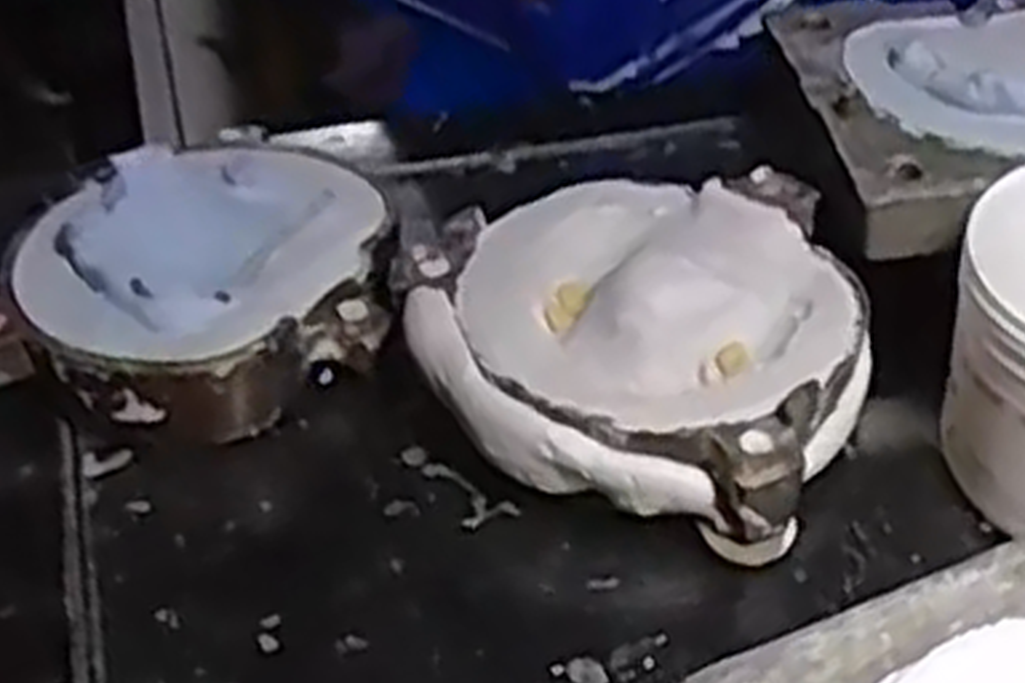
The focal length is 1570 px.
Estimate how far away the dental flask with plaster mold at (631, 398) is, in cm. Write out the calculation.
Edge pixels: (406, 344), (870, 344)
Real size ≈ 11.5 cm
Apparent size = 870 - 406 = 464 px
Depth = focal length · real size / apparent size = 1570 · 11.5 / 464 = 38.9 cm
